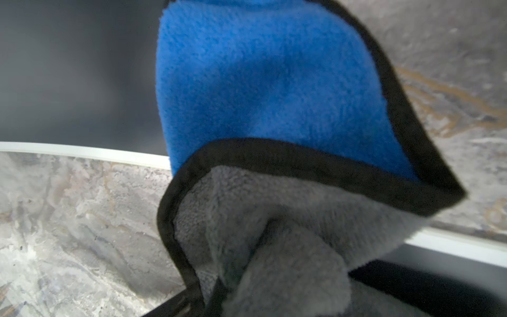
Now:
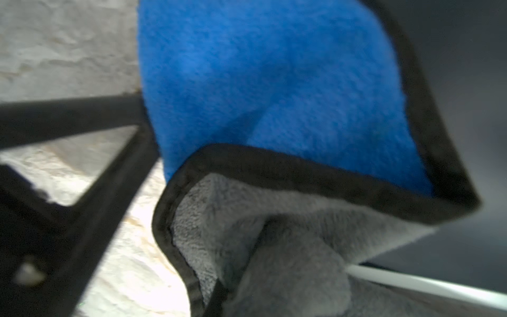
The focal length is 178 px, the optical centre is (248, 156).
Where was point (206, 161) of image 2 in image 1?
moved
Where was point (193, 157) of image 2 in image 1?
moved
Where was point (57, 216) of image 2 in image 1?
moved
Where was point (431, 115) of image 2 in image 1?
moved
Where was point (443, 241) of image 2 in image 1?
out of view
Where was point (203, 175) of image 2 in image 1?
moved
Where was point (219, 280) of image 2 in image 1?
on the gripper
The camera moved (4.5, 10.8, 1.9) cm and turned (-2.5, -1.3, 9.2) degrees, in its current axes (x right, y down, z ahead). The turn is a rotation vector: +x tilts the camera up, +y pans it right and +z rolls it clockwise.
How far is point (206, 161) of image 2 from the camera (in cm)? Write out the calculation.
Match in image 1: it moved, so can't triangulate
Depth by eye ≈ 8.4 cm
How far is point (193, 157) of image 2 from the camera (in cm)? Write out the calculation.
Match in image 1: it moved, so can't triangulate
Depth by eye ≈ 8.6 cm
